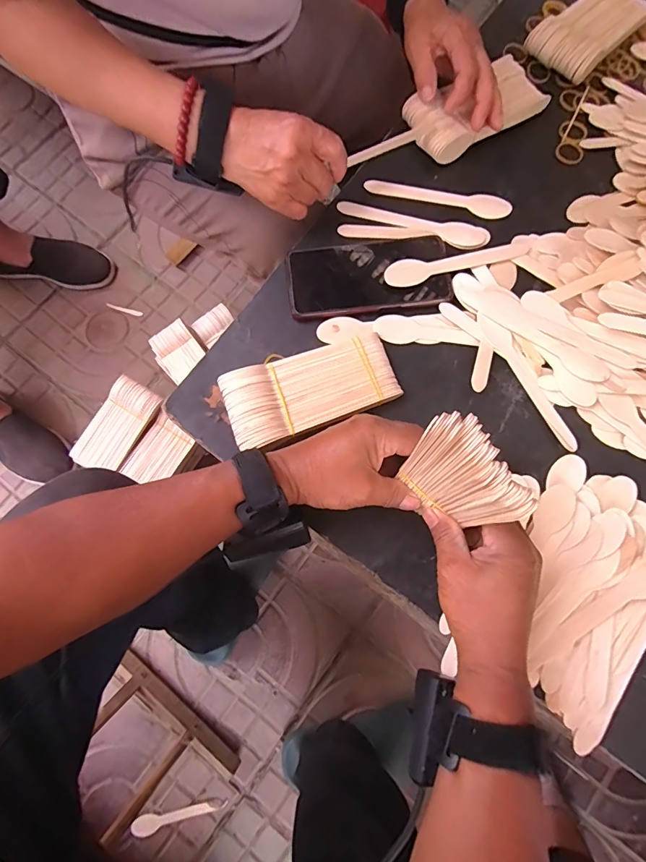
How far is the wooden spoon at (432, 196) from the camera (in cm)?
44.4
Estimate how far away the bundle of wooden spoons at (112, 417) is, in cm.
66.1
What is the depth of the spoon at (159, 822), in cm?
67.6
